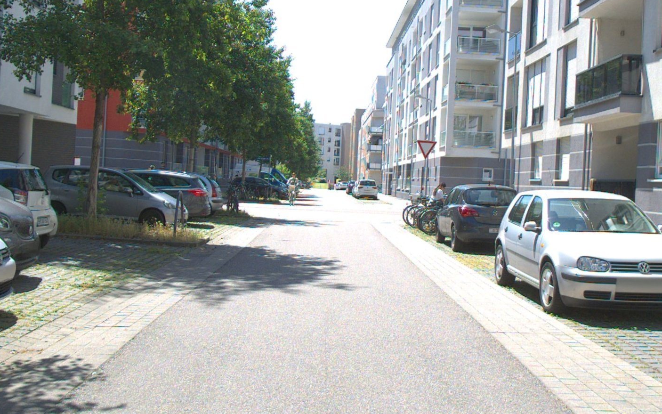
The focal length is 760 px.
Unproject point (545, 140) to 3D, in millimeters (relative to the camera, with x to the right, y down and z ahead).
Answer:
(7406, -2176, 25959)

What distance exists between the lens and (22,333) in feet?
23.6

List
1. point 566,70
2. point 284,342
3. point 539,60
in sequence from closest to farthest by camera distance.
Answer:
point 284,342
point 566,70
point 539,60

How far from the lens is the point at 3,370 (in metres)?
6.02

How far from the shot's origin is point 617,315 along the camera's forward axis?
29.0 ft

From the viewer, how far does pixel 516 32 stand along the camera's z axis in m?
29.5

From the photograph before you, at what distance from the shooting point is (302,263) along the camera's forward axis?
13795 mm

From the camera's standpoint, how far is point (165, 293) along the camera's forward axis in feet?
33.1

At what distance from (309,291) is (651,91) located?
1128cm

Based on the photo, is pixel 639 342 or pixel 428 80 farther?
pixel 428 80

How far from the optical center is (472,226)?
1678 centimetres

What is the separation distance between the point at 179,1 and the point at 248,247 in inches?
218

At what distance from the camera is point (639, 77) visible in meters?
18.0

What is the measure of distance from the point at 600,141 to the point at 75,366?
59.9ft

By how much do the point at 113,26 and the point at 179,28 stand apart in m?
1.84

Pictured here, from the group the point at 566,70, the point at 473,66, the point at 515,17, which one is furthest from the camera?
the point at 473,66

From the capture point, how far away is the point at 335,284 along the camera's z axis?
11127mm

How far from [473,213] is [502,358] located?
10301mm

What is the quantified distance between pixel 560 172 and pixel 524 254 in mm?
15034

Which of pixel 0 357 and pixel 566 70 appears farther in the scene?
pixel 566 70

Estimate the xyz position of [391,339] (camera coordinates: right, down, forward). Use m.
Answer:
(0.58, 1.20, 7.27)

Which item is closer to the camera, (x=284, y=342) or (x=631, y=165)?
(x=284, y=342)

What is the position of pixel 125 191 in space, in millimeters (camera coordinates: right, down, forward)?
(-5162, -359, 19209)
